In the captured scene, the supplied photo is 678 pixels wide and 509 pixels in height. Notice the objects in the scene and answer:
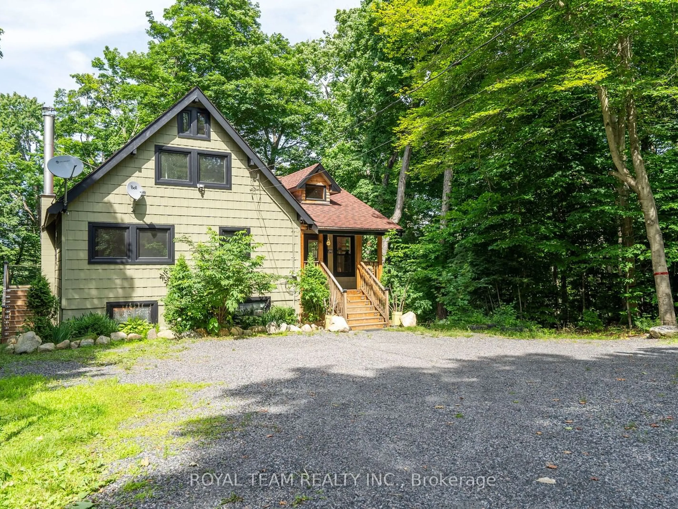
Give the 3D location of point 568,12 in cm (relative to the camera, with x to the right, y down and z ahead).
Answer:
(562, -592, 995)

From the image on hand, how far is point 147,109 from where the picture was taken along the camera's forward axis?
2345 centimetres

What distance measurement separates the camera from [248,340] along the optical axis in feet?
34.7

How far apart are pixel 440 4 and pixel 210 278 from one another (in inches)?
454

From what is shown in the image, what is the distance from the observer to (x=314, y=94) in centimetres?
2744

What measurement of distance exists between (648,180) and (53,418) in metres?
14.0

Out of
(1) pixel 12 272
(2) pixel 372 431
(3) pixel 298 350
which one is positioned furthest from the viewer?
(1) pixel 12 272

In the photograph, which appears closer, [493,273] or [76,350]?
[76,350]

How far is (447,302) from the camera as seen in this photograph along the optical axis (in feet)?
47.2

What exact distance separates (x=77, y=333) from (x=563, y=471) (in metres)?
11.1

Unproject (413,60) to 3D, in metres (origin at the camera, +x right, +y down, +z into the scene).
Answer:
(3.27, -8.50, 17.95)

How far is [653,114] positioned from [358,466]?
47.8ft

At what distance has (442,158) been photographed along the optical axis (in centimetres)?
1345

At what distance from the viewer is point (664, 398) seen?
503 centimetres

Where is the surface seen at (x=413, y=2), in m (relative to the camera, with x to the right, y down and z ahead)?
(2.68, -9.05, 14.66)

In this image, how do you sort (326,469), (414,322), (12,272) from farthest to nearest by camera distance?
(12,272) > (414,322) > (326,469)

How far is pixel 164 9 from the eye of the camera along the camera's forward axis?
24.5m

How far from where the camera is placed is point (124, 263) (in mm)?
11637

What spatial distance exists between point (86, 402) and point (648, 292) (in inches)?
547

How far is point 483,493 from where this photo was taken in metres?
2.98

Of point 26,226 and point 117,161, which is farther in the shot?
point 26,226

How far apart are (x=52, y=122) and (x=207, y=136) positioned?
5.98 meters

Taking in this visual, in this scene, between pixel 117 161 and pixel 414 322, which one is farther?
pixel 414 322
